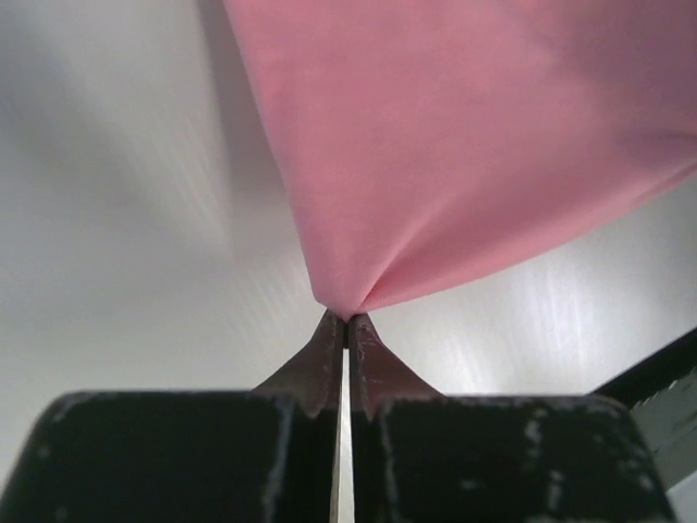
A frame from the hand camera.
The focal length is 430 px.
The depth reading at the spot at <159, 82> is 5.8 inches.
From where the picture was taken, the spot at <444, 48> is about 6.5 inches away.
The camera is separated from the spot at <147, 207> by 6.2 inches.
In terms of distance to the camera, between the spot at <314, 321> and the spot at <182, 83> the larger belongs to the spot at <314, 321>.
